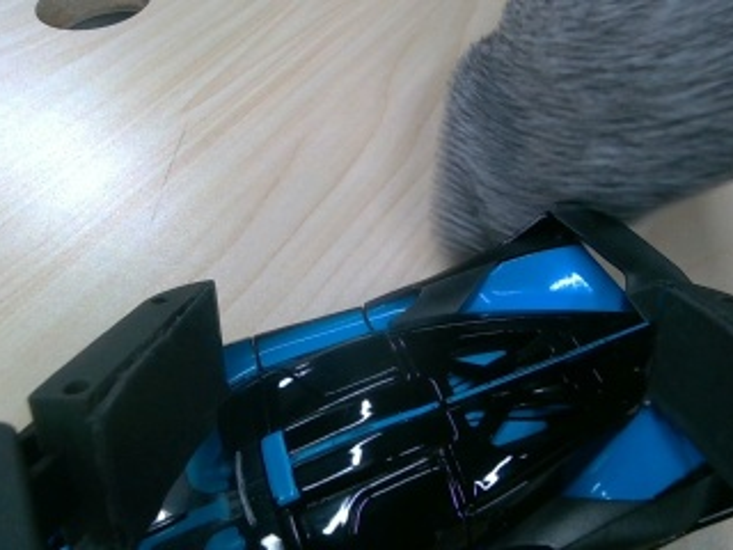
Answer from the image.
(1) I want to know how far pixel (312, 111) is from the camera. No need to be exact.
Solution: Somewhere near 19 cm.
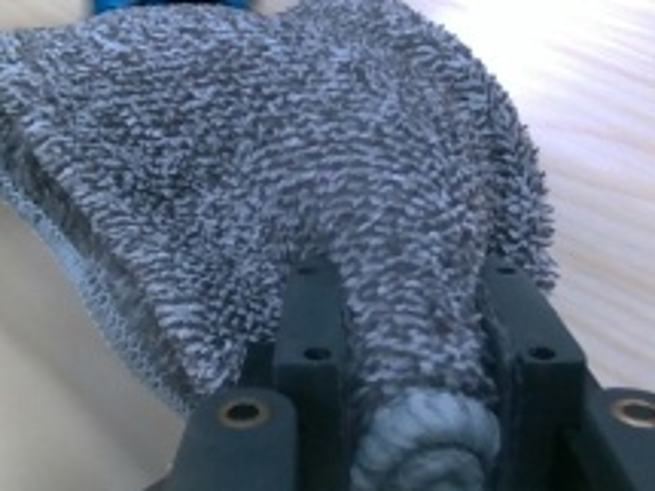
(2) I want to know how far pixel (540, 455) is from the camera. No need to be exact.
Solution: Somewhere near 8 cm.
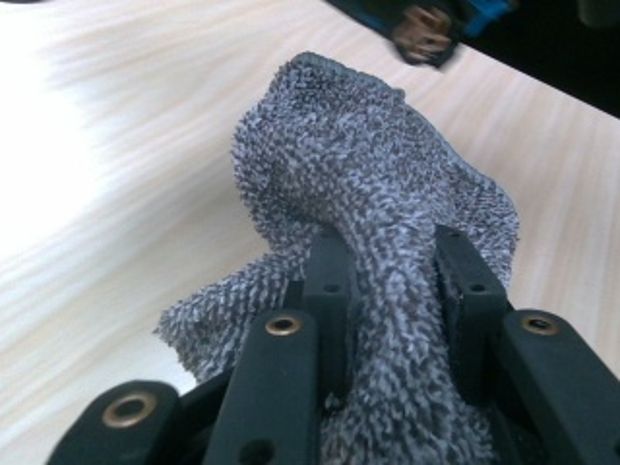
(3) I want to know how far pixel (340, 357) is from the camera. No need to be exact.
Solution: Somewhere near 7 cm.
